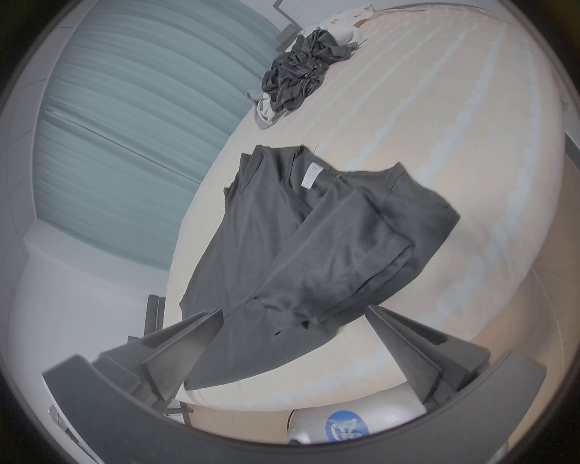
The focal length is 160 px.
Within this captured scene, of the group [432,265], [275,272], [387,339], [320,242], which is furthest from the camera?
[275,272]

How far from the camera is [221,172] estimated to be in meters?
0.675

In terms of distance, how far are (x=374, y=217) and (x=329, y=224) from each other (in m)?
0.040

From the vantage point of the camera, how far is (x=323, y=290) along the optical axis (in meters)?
0.126

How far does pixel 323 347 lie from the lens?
122 millimetres

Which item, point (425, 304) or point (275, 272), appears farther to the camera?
point (275, 272)

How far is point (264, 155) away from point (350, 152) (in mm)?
212

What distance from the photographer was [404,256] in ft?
0.314

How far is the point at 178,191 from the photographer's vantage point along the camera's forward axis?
147.1 centimetres

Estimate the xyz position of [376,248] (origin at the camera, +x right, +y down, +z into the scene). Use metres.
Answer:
(0.060, 0.011, 0.101)

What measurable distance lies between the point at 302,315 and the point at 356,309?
4.7 centimetres

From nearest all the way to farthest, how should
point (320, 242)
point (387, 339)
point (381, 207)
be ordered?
point (387, 339), point (381, 207), point (320, 242)

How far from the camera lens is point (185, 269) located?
582 millimetres

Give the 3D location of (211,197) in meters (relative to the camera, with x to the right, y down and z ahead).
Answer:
(-0.354, -0.154, 0.647)

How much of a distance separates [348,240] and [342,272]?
26 mm

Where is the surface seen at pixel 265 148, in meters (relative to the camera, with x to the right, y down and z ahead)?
(-0.054, -0.181, 0.313)

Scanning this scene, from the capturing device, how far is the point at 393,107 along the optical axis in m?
0.142

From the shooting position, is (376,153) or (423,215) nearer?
(423,215)

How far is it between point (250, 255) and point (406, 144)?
0.248 meters

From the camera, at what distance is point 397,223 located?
0.107 m

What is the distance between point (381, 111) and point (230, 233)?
1.116 ft

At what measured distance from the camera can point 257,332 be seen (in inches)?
6.86

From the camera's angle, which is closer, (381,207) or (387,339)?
(387,339)
